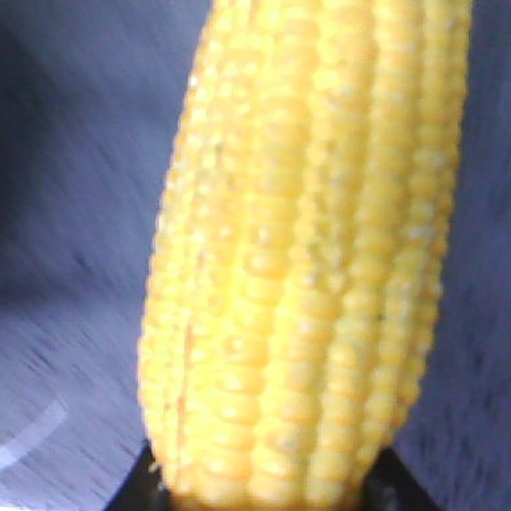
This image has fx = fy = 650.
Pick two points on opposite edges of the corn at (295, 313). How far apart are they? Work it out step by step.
True size ≈ 4.6 cm
Endpoints: (148, 293), (432, 333)
Apparent size = √((432 - 148)² + (333 - 293)²) = 287 px
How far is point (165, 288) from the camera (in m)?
0.10
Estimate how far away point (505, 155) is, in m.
0.19
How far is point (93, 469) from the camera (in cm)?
20.0
